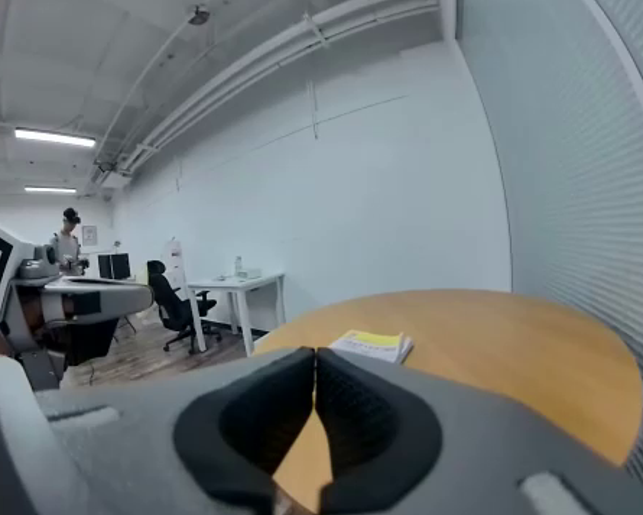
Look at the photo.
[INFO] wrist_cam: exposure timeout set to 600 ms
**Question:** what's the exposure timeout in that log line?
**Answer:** 600 ms

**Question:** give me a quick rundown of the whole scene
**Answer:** It's an indoor workspace with white walls, exposed ceiling pipes and strip lights. A dark gripper is in the foreground, over a rounded wood-coloured tabletop with a booklet or stack of paper on it. Further back there's a white desk, a wheeled chair, a monitor and a person wearing something on their head.

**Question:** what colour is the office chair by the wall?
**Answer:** Black

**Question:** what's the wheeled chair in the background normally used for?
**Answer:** It's for sitting on, usually while working at a desk.

**Question:** If I'm looking through this camera, how far away is the thin book seen at <372, 346>? (Unit: m) Round it. Use a full sentence.
**Answer:** The thin book seen at <372, 346> is at a depth of 0.5 m.

**Question:** What's the depth to the spot at pixel <266, 297>? (Unit: m) Round it. Use a full sentence.
**Answer:** The picture puts the spot at pixel <266, 297> at a depth of 2.4 m.

**Question:** Is the separation between the spot at pixel <275, 165> and the camera under 1 m?
**Answer:** no

